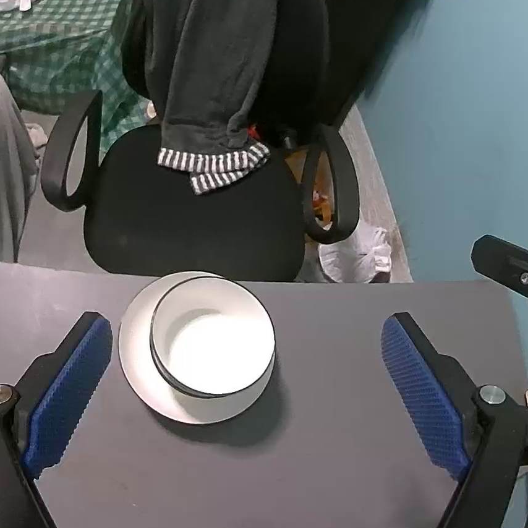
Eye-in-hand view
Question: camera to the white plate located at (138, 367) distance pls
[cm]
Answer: Roughly 36.7 centimetres.

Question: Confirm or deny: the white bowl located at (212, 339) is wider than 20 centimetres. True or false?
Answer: False.

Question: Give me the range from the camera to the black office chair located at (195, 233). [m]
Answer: Roughly 0.760 metres.

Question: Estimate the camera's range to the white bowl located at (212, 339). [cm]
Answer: Roughly 31.7 centimetres.

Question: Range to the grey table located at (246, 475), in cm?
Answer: Roughly 35.6 centimetres.

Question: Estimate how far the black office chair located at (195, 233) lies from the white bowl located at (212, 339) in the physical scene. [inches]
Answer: Roughly 17.9 inches.

